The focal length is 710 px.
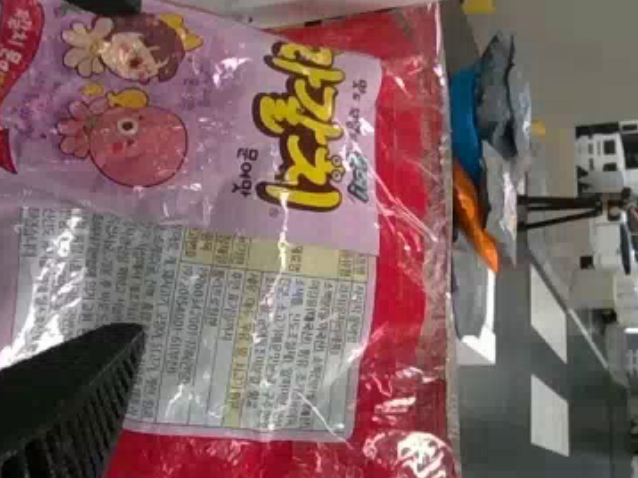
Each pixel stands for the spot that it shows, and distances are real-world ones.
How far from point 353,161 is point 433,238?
39 millimetres

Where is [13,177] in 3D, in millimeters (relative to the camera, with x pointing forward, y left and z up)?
(198, 81, 17)

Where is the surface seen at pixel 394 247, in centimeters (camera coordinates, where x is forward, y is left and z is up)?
(22.7, -2.5, -0.2)

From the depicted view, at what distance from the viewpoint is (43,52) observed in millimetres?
207

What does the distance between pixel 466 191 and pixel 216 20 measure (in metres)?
1.180

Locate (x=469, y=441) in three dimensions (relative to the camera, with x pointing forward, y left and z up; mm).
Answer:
(3717, -792, -1056)

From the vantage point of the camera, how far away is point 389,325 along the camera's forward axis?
0.222m

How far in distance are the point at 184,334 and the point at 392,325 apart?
0.204 ft

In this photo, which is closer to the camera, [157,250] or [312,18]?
[157,250]

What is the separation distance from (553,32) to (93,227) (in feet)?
6.185

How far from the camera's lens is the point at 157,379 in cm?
20.9

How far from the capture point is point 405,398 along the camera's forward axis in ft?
0.724

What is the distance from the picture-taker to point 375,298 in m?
0.221

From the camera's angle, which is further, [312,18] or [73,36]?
[312,18]

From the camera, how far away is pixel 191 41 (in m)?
0.218

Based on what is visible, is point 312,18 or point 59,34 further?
point 312,18

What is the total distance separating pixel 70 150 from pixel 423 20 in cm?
13.8

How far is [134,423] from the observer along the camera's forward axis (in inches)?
8.28

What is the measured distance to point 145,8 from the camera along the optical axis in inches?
8.74

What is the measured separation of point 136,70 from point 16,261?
0.062 metres

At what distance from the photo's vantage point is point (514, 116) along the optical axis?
147.3cm
